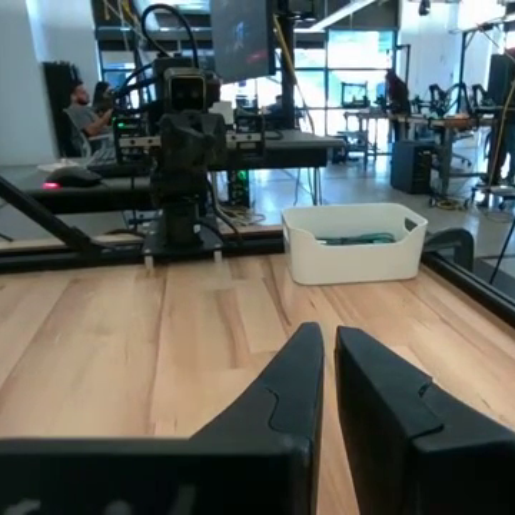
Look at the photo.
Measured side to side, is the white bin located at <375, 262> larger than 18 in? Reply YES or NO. NO
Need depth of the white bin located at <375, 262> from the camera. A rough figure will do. 25 in
